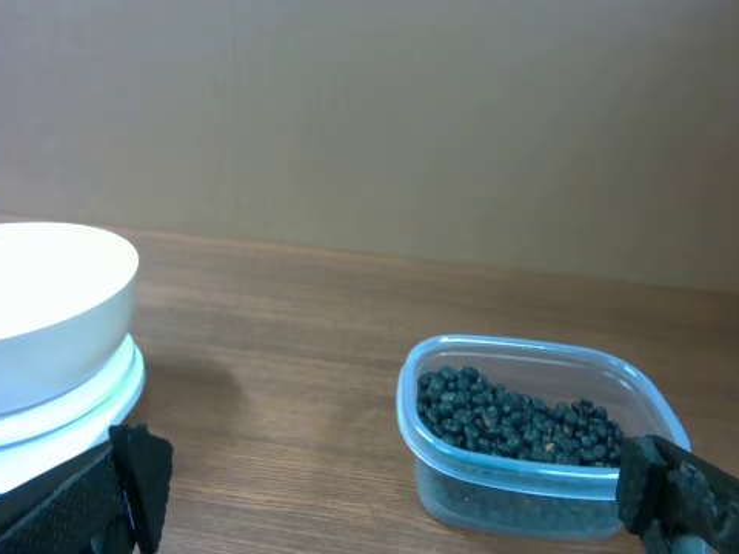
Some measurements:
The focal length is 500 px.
### Side offset from my fingertips to the bowl located at column 20, row 287? Answer in centimetres. No need to be exact.
Something like 28 cm left.

### how far do I still have to push forward to be even with the bowl located at column 20, row 287
Answer in centimetres. No need to be exact.
Roughly 26 cm.

